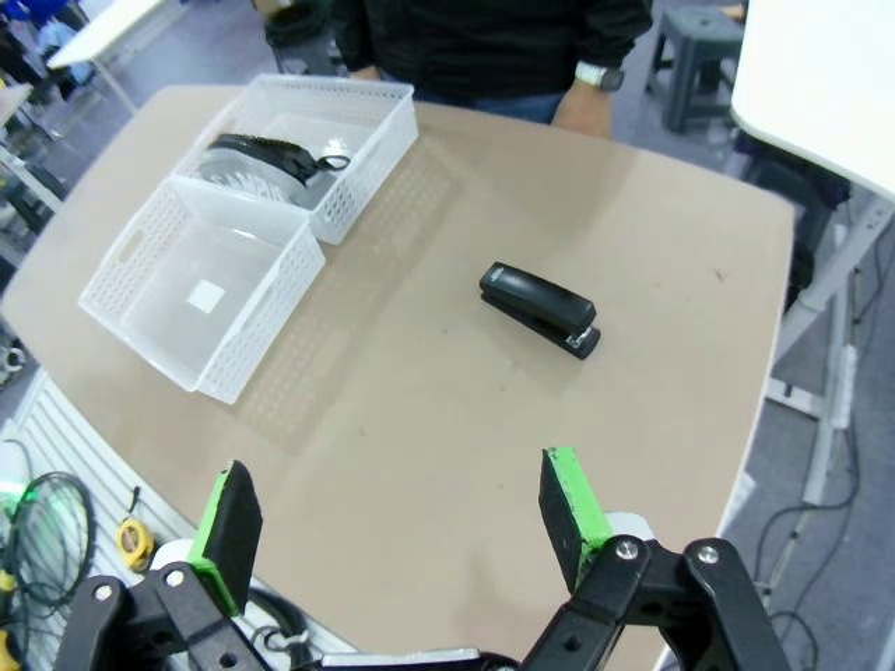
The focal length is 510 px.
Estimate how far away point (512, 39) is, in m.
0.56
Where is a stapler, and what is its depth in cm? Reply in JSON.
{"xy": [540, 309], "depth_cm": 42.7}
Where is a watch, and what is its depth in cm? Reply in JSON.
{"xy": [593, 81], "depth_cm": 57.9}
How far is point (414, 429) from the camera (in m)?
0.45
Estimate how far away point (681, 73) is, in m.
1.44
